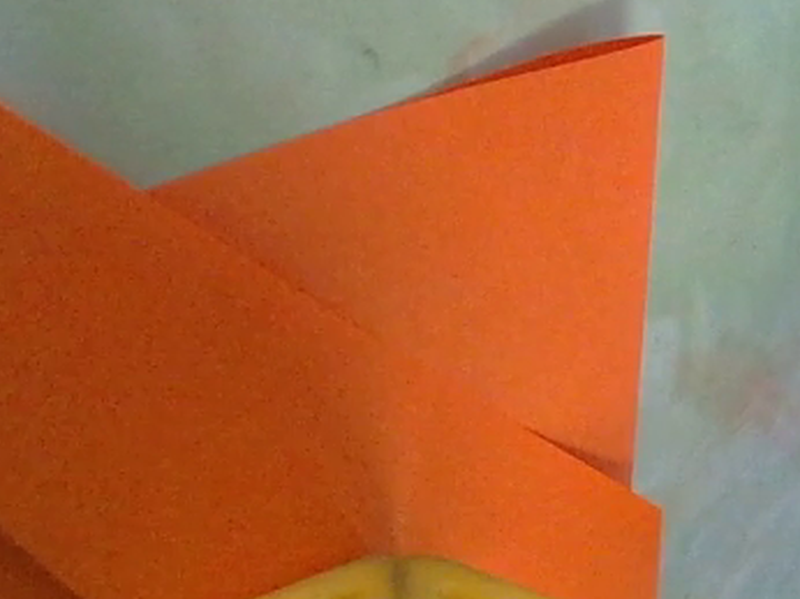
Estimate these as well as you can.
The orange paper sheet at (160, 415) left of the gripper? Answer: Yes
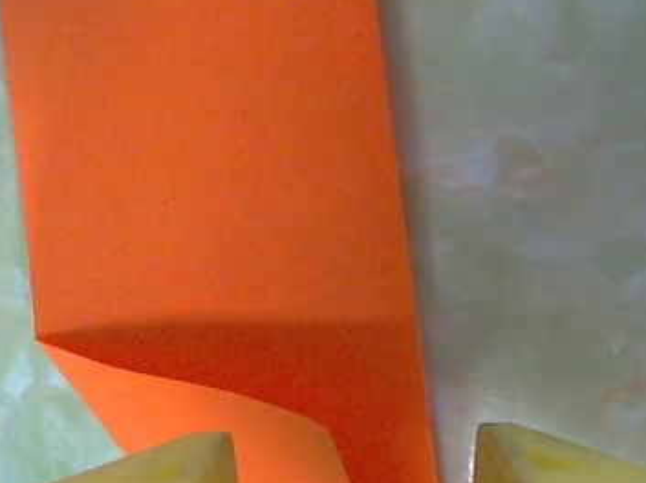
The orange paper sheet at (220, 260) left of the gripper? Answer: Yes
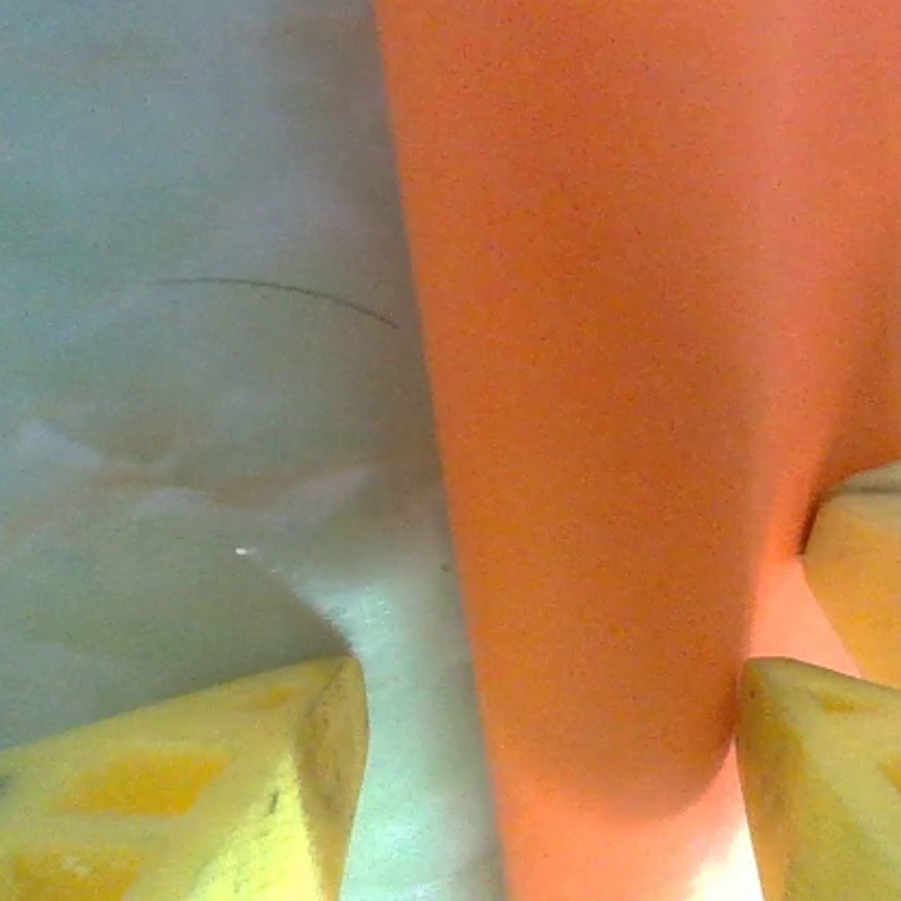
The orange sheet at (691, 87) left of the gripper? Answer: No
